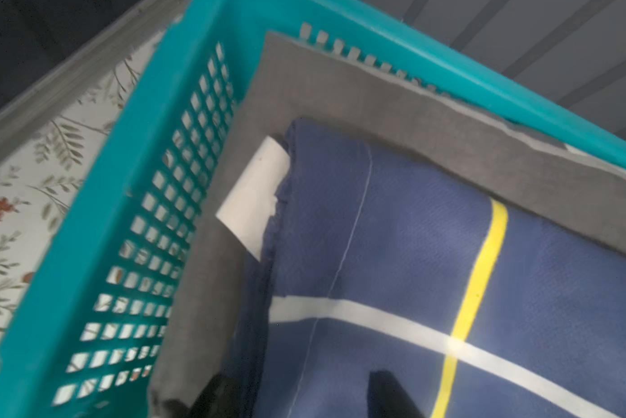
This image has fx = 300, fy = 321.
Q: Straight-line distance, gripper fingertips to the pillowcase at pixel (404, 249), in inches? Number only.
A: 2.5
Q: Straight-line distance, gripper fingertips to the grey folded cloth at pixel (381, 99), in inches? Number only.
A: 4.9
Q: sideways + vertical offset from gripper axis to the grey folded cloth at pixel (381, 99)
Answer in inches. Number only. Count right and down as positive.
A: 1.7, -2.7
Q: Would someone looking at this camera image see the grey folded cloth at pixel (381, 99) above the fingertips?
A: yes
